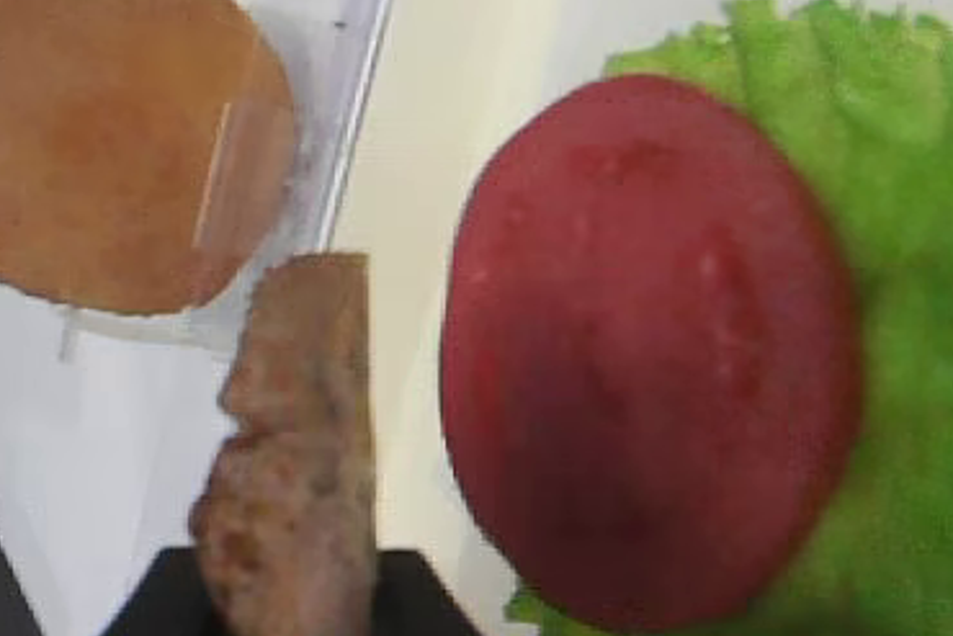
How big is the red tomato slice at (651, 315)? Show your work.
Real size: about 7.9 cm
Edges: (651, 78), (651, 629)
Size in the image = 629 - 78 = 551 px
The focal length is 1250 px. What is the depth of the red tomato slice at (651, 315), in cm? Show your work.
Depth = focal length * real size / size in the image = 1250 * 7.9 / 551 = 17.9 cm
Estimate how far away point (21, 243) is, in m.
0.313
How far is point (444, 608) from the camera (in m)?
0.103
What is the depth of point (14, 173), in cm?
30.8
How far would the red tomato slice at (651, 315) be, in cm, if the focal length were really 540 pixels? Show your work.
Depth = focal length * real size / size in the image = 540 * 7.9 / 551 = 7.7 cm
